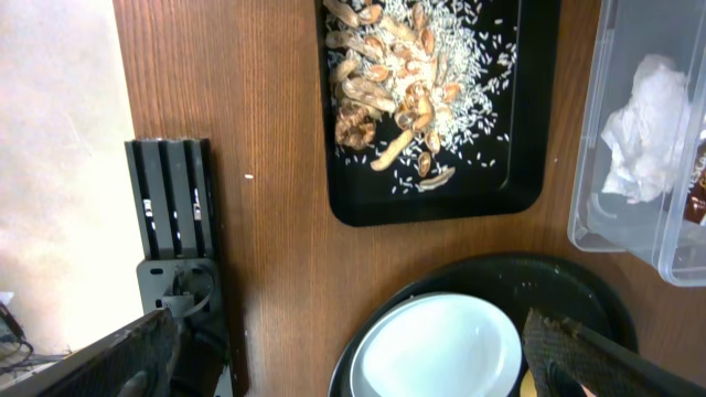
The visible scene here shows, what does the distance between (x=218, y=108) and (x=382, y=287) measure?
22.8 cm

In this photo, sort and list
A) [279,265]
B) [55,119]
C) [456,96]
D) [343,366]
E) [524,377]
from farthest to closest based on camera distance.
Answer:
[55,119], [524,377], [343,366], [279,265], [456,96]

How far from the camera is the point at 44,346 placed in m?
1.03

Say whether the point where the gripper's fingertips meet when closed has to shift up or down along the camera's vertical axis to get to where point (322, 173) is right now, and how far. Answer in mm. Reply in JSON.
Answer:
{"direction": "up", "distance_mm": 57}

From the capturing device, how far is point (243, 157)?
1.028ft

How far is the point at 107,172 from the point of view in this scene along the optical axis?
0.79 m

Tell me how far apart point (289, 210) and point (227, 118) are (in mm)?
96

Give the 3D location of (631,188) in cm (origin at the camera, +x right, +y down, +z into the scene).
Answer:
(27.6, -1.2, 35.1)

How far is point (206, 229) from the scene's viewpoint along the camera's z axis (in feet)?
1.02

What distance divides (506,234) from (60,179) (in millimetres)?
914

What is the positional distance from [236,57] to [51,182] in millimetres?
763

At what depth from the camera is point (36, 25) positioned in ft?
2.08

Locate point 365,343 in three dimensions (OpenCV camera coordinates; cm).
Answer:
(1.2, 14.8, 36.8)

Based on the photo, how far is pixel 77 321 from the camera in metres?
1.01

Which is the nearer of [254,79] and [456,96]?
[254,79]

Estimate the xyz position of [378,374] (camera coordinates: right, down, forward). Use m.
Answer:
(0.028, 0.191, 0.390)

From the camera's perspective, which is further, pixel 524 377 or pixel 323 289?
pixel 524 377

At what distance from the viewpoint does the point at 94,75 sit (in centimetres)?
67.4

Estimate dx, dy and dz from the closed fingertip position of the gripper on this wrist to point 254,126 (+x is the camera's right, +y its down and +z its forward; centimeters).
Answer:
(-8.4, -9.7, 21.2)

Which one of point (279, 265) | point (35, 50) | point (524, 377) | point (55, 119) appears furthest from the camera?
point (55, 119)

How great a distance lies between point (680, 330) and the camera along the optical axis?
0.43m

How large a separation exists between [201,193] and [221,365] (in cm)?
16.1

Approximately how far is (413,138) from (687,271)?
24.4 cm

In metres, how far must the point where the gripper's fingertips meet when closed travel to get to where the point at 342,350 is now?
0.31

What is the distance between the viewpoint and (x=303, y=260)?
348 millimetres

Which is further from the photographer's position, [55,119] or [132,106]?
[55,119]

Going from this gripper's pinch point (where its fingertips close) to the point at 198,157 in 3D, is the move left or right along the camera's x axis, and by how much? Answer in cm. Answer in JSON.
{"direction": "left", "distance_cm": 12.7}
